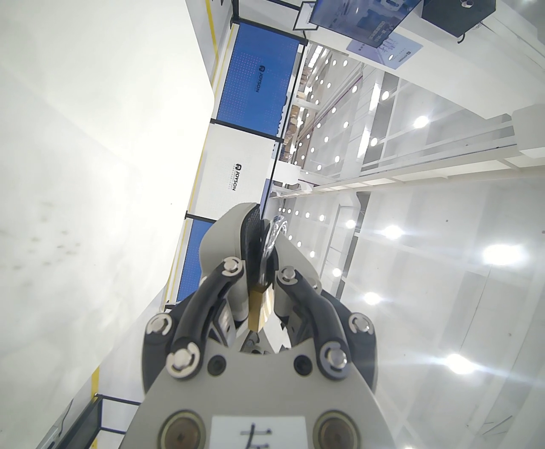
- Compare the depth of the spot at (436, 309) and the spot at (407, 258). Which is farther?
A: the spot at (407, 258) B: the spot at (436, 309)
- A
- Of the two, the spot at (431, 211) and the spot at (471, 366), which one is farther back?
A: the spot at (431, 211) B: the spot at (471, 366)
- A
- What's the distance between the spot at (436, 309) and the spot at (407, 258)?
A: 1.85 m B: 0.87 m C: 0.41 m
- A
- Would the spot at (484, 225) be more than 3 m from the camera in this shot?
A: No B: Yes
- B
- how far away is the spot at (412, 227) from the camera in this shot
A: 7.22 m B: 3.50 m
- A
- How long would a straight line from the spot at (471, 366) to the spot at (400, 127) be?
A: 5.72 m B: 3.95 m C: 8.27 m D: 11.96 m
- C
- Quick one: depth of the spot at (400, 127)?
A: 7.94 m B: 16.18 m
- A
- how far the spot at (484, 225) from the spot at (431, 211)
A: 1.62 m B: 1.02 m
- A
